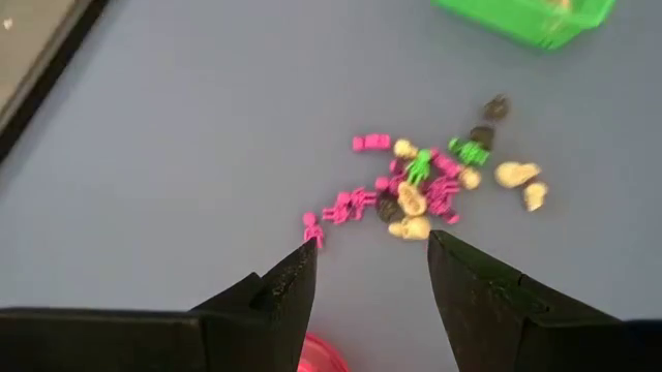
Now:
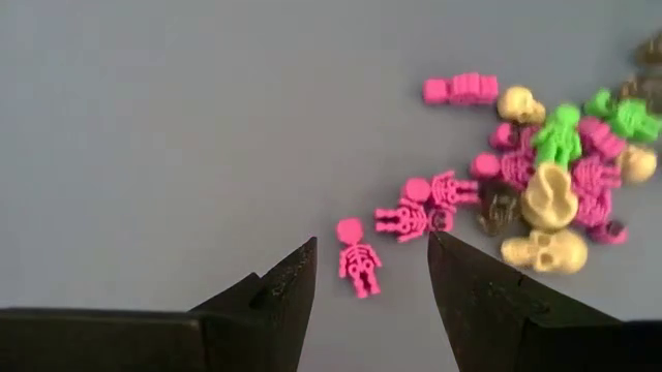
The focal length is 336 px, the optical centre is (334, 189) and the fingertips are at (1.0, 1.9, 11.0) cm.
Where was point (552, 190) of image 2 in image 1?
[407, 197]
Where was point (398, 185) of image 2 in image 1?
[335, 195]
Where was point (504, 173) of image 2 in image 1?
[391, 187]
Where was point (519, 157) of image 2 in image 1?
[400, 178]
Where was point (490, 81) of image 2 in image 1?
[385, 137]
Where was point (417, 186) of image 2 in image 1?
[344, 196]
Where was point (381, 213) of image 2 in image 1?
[325, 210]
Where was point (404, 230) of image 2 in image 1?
[335, 218]
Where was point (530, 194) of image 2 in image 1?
[400, 199]
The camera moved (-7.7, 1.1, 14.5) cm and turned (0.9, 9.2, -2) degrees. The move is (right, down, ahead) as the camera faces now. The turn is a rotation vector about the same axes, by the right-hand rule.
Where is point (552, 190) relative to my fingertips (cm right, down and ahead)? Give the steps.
Same point in image 1: (407, 197)
Lens distortion: small
With the camera's turn undone = (407, 197) rotated by (-0.9, -9.2, 2) degrees = (352, 204)
Shift in x = 352 - 552 = -200 px
Pixels from centre = 352 - 334 = 18 px
Depth = (focal length * move right - pixels from centre * move ahead) / shift = (336 * (-7.7) - 18 * 14.5) / (-200) = (-2587.2 - 261) / (-200) = -2848.2 / (-200) = 14.2 cm
Right of the camera = (x - centre x) * depth / focal length = (552 - 334) * 14.2 / 336 = 9.2 cm
Down from the camera = (y - centre y) * depth / focal length = (190 - 189) * 14.2 / 336 = 0.0 cm
From the fingertips = (right, down, depth) - fingertips = (9.2, 0.0, 14.2) - (1.0, 1.9, 11.0) = (8.2, -1.9, 3.2) cm
Between the fingers? no
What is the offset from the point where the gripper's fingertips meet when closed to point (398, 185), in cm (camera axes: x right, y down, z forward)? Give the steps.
Same point in image 1: (335, 195)
Lens distortion: small
With the camera's turn undone = (335, 195) rotated by (-0.9, -9.2, 2) degrees = (280, 199)
Shift in x = 280 - 398 = -118 px
Pixels from centre = 280 - 334 = -54 px
Depth = (focal length * move right - pixels from centre * move ahead) / shift = (336 * (-7.7) - (-54) * 14.5) / (-118) = (-2587.2 - (-783)) / (-118) = -1804.2 / (-118) = 15.3 cm
Right of the camera = (x - centre x) * depth / focal length = (398 - 334) * 15.3 / 336 = 2.9 cm
Down from the camera = (y - centre y) * depth / focal length = (185 - 189) * 15.3 / 336 = -0.2 cm
From the fingertips = (right, down, depth) - fingertips = (2.9, -0.2, 15.3) - (1.0, 1.9, 11.0) = (1.9, -2.1, 4.3) cm
Between the fingers? no
